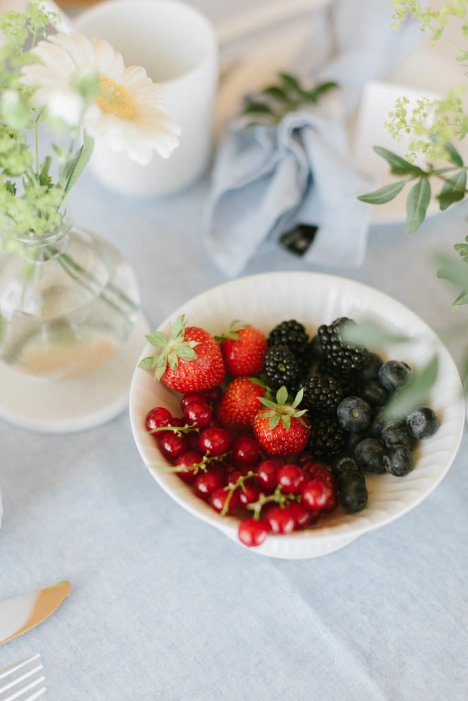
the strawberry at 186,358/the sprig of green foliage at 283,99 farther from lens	sprig of green foliage
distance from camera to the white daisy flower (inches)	15
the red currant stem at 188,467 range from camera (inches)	16
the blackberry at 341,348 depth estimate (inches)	17
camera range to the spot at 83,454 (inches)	19
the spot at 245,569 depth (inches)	18
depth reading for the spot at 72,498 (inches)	19
